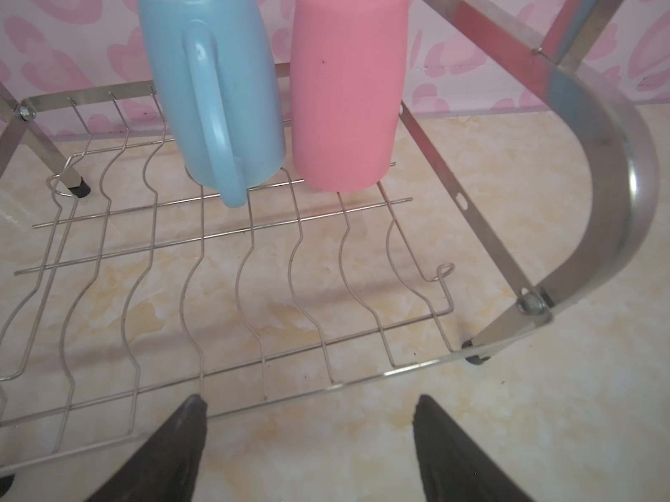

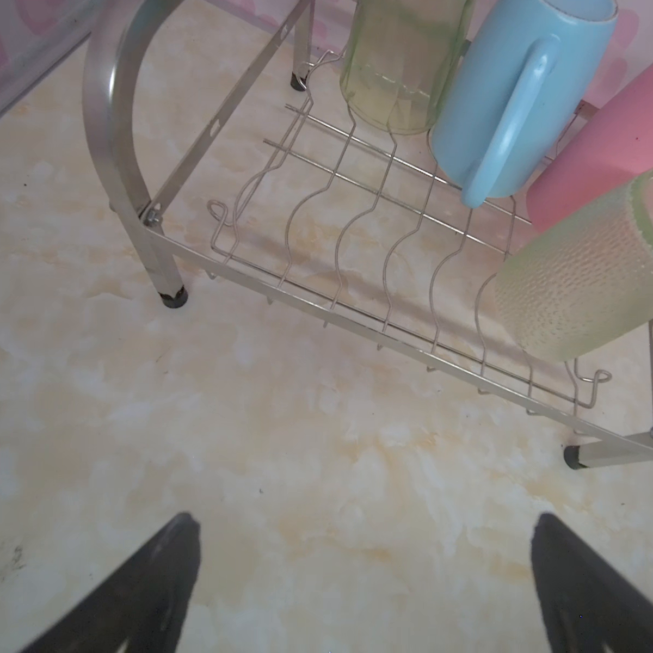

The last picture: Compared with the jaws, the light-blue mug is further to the right in the image.
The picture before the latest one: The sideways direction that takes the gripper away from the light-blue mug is right.
